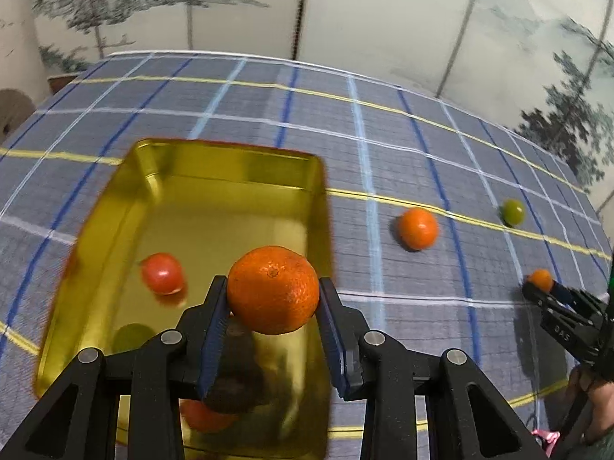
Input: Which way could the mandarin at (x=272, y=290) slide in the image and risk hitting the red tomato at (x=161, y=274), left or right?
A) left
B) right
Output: A
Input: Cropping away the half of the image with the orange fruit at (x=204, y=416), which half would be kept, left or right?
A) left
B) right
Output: B
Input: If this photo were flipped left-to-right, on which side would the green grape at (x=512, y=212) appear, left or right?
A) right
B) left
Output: B
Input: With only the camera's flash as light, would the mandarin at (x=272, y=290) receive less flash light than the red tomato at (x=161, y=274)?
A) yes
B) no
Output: B
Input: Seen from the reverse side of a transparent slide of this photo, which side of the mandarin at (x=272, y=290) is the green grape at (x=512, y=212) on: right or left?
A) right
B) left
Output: B
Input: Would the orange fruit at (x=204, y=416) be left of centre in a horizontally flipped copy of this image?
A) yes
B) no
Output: B
